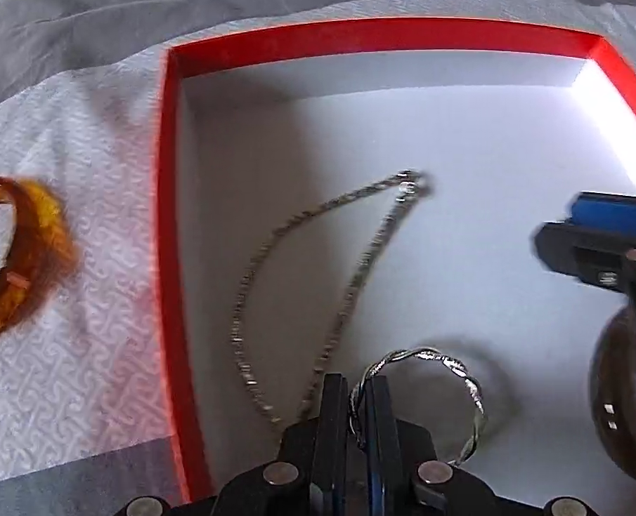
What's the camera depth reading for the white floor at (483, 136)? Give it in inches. About 6.8 inches
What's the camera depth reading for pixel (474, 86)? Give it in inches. About 7.3 inches
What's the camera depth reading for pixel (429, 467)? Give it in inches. About 3.0 inches
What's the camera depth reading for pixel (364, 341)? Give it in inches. About 5.2 inches
